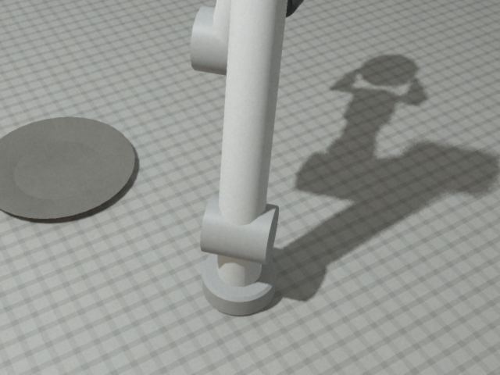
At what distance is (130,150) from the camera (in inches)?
42.73

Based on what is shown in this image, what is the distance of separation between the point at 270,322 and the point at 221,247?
5.13 inches

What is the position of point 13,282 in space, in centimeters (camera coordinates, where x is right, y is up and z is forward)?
(-30.5, -12.3, 91.2)

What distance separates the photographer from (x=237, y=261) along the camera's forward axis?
839mm

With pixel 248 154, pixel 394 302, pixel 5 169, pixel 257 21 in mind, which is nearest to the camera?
pixel 257 21

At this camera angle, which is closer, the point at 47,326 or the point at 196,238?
the point at 47,326

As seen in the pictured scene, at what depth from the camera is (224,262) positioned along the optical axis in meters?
0.849

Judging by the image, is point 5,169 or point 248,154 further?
point 5,169

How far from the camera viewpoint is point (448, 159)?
3.647 feet

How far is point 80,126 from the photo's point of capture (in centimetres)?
112.7

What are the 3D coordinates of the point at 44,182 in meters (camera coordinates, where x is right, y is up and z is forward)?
(-0.303, 0.008, 1.043)

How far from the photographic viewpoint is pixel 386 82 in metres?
1.261

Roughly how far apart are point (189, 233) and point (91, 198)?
0.509ft

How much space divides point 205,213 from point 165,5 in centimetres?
75.4

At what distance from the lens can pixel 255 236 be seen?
0.801 m

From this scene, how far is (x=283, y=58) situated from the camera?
130.7cm

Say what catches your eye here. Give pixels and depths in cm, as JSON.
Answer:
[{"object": "plate", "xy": [62, 167], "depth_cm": 106.8}]

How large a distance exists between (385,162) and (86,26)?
653 mm
